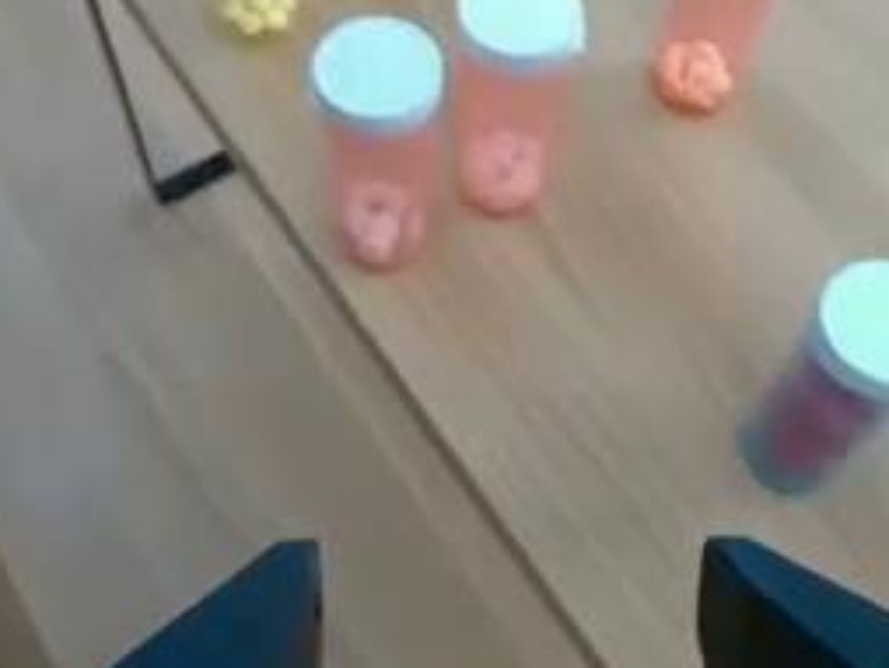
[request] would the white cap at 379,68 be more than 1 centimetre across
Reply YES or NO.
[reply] YES.
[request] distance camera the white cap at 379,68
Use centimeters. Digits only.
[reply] 22.9
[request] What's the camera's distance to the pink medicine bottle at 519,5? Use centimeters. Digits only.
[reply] 23.9
